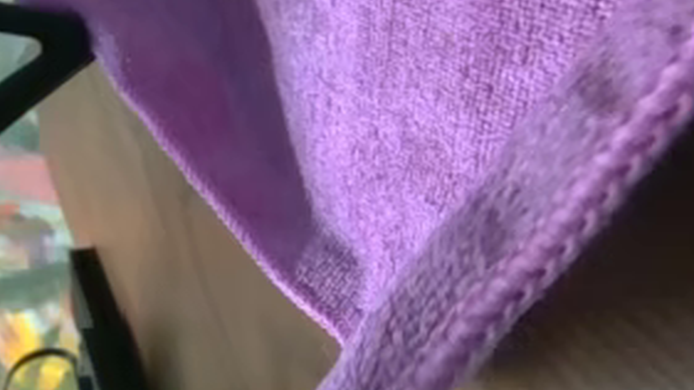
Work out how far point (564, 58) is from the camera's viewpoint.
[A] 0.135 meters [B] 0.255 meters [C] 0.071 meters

[A]

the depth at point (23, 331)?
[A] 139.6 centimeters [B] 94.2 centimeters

[A]

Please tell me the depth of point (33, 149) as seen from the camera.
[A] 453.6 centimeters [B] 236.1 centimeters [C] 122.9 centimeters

[C]

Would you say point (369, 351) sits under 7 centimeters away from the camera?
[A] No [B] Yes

[A]

